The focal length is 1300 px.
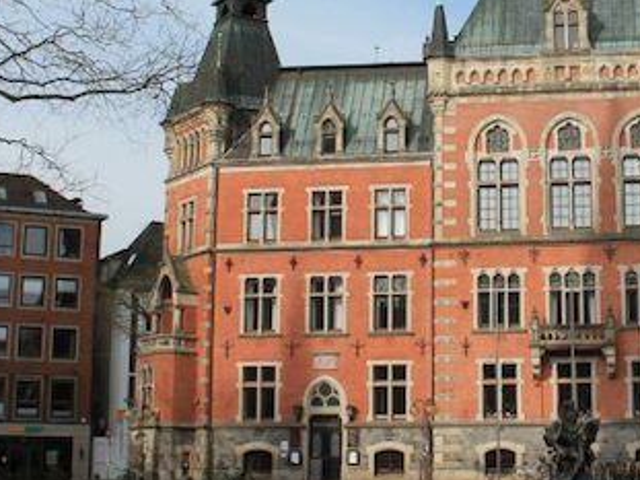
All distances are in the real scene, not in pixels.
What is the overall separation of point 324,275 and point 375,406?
5.31 meters

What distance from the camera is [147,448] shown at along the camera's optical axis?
4902 cm

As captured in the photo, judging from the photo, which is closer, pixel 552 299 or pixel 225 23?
pixel 552 299

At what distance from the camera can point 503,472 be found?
4517 centimetres

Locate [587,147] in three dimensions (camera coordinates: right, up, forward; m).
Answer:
(9.66, 3.36, 46.38)

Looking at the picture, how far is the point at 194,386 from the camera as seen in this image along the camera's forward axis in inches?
1952

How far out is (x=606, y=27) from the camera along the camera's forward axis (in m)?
47.5

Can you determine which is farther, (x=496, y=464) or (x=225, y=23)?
(x=225, y=23)

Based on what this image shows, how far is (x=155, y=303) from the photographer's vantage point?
51.3 m

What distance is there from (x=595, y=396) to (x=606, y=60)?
479 inches

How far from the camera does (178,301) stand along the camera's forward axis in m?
49.8

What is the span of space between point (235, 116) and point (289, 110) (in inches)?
84.0

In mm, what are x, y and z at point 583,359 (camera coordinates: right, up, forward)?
(9263, -4211, 45166)

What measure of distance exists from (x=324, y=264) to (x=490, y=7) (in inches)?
460

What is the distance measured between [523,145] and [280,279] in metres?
10.4

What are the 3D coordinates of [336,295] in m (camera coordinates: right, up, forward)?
(0.62, -2.07, 48.64)

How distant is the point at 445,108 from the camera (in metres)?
47.8

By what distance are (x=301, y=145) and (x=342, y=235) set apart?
14.0ft

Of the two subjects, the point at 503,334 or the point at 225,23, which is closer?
the point at 503,334

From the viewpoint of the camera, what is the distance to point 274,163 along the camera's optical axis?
164ft

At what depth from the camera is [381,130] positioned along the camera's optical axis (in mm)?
49519
